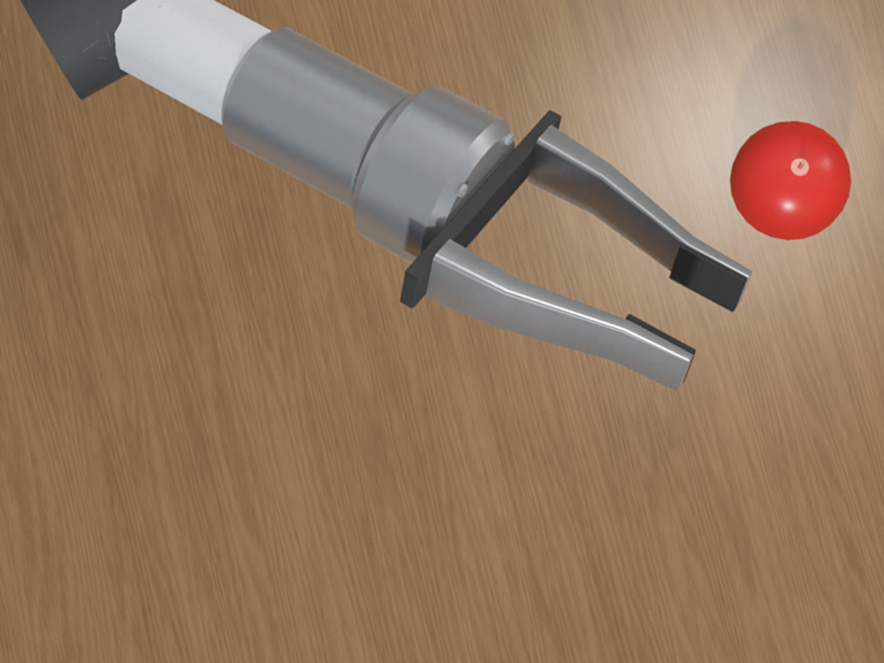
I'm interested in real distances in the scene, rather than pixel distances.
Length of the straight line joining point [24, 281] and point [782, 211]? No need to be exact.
394 mm
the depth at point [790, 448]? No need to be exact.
972 mm
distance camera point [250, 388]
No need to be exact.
980 mm
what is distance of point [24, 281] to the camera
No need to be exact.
990 mm
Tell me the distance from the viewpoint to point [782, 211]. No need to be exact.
943 mm
